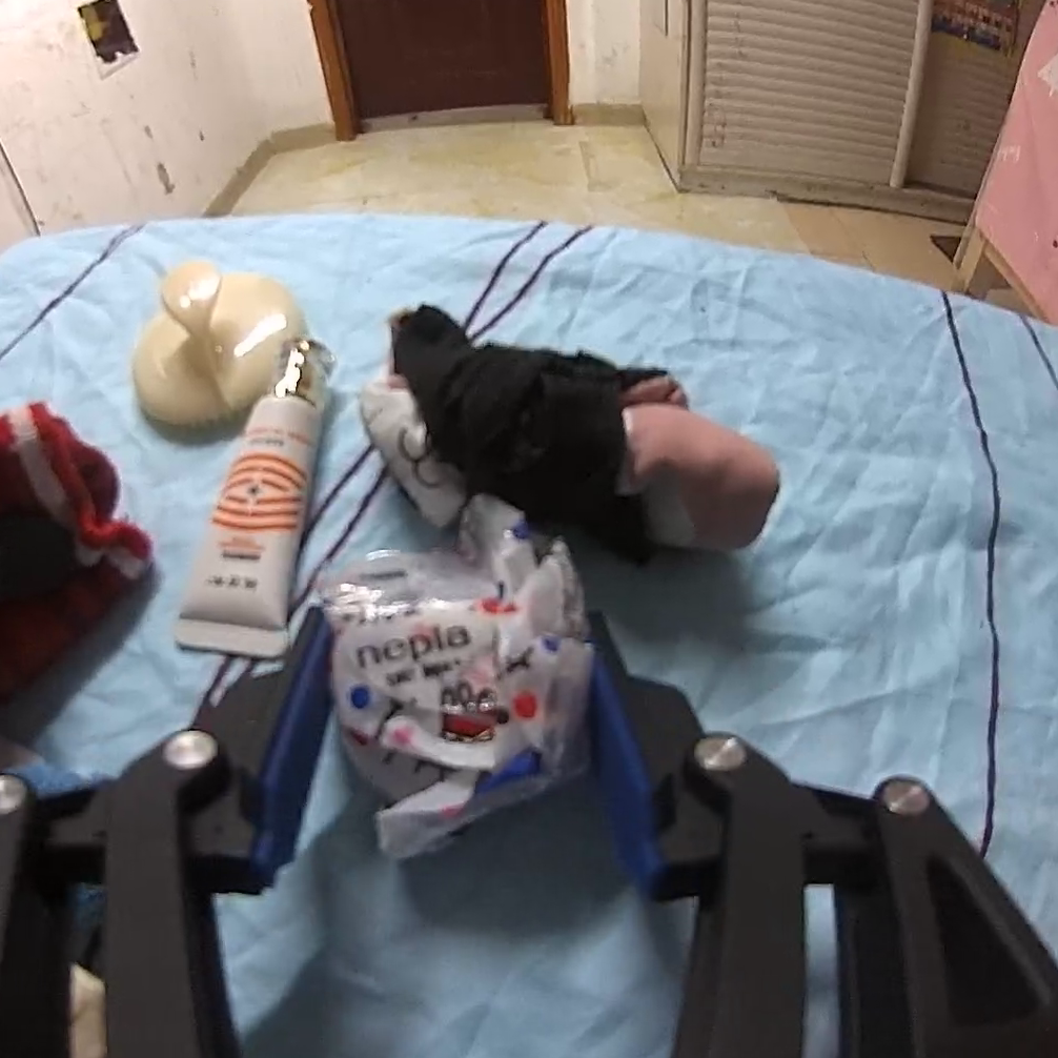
<question>Not the length, the width: how wide is the white plastic wrapper near (462, 660)? Roughly is fine.</question>
<answer>~0.04 m</answer>
<question>Pick the nearer of the white plastic wrapper near (462, 660) and the cloth near (23, 462).</question>
<answer>The white plastic wrapper</answer>
<question>I need the actual distance from the cloth near (23, 462) to the white plastic wrapper near (462, 660), not the on-screen one. Roughly is fine.</question>
<answer>~0.11 m</answer>
